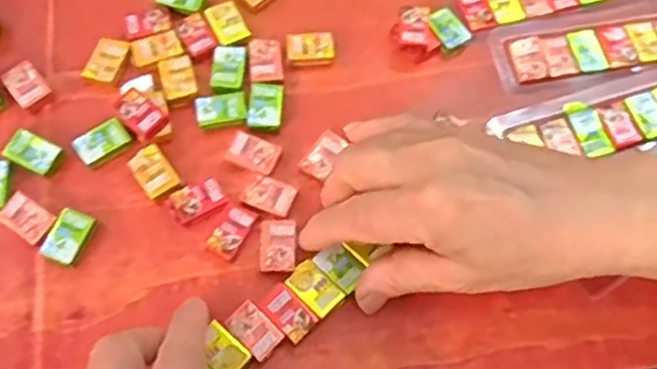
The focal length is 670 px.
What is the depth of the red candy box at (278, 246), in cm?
32.1
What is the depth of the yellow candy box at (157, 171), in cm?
33.5
